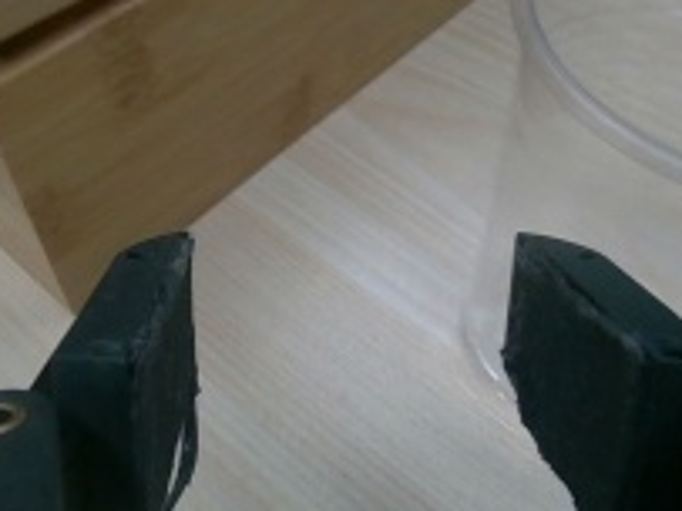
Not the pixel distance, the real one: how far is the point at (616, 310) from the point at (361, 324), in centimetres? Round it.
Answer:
Around 11 cm, point to point.
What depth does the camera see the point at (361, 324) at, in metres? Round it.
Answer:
Estimated at 0.18 m.
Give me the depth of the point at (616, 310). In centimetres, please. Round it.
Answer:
It's about 8 cm away.
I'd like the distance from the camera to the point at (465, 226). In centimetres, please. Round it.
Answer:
That's 20 cm.
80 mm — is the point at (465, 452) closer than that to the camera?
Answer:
No.
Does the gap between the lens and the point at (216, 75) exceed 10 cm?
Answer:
Yes.
